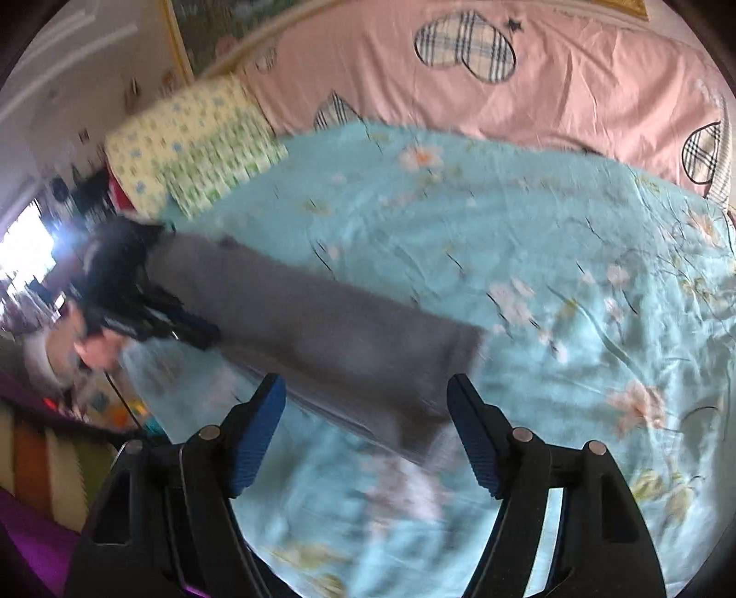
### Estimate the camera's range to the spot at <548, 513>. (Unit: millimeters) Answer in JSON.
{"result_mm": 105}

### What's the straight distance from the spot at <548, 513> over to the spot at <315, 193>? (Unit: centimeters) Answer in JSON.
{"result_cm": 56}

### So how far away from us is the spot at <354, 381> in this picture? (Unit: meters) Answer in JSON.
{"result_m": 0.20}

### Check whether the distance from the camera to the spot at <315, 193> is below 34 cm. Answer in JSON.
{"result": false}

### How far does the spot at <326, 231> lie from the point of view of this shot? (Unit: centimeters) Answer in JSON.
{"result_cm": 41}

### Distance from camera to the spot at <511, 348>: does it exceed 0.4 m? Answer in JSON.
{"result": false}

